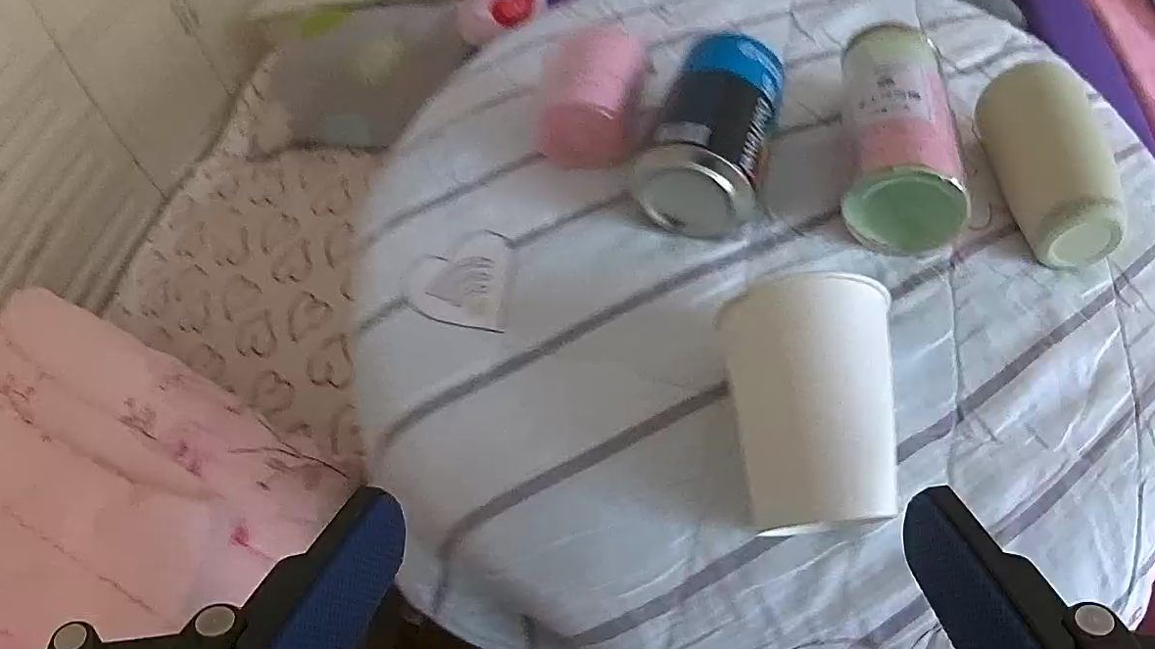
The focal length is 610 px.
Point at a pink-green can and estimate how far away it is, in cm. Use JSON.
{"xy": [905, 202], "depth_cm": 27.3}
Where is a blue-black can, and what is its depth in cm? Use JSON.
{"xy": [698, 170], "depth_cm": 27.3}
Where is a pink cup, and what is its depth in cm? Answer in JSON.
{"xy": [595, 73], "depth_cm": 32.1}
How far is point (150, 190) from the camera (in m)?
1.326
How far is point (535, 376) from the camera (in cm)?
27.8
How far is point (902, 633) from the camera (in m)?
0.202
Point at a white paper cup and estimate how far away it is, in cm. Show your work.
Position in the image: (807, 343)
Endpoints: (736, 411), (891, 389)
Apparent span = √((891 - 736)² + (411 - 389)²) = 157 px
Physical span ≈ 5.9 cm
Depth = focal length · physical span / apparent span = 610 · 5.9 / 157 = 22.9 cm
